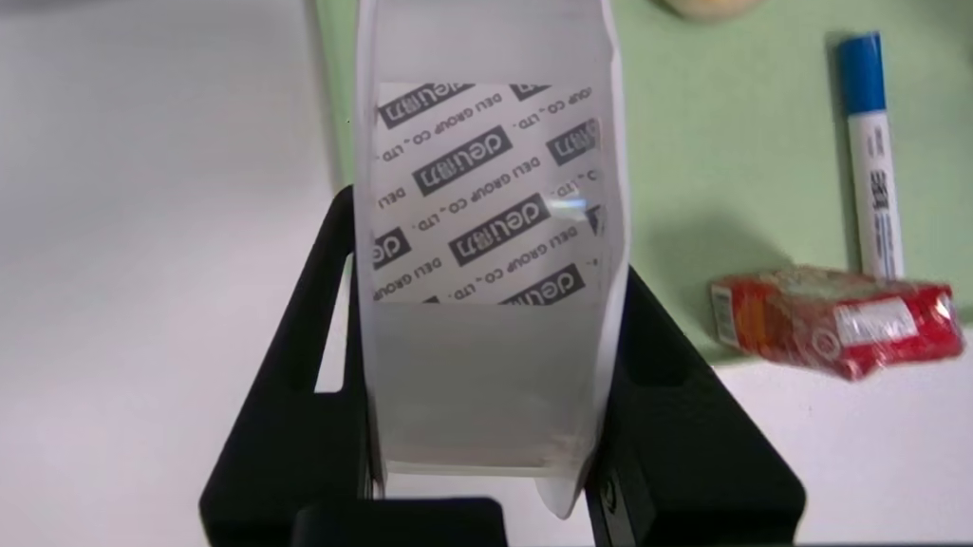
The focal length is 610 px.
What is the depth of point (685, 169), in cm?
30.3
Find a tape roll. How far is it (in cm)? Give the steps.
Pixel: (491, 193)
Edges: (356, 230), (628, 231)
Span in the image = sqrt((628 - 356)^2 + (231 - 230)^2) = 272 px
Actual span ≈ 3.6 cm
Distance = focal length * actual span / span in the image = 610 * 3.6 / 272 = 8.1 cm
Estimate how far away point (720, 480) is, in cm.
6.8
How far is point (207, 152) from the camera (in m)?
0.301
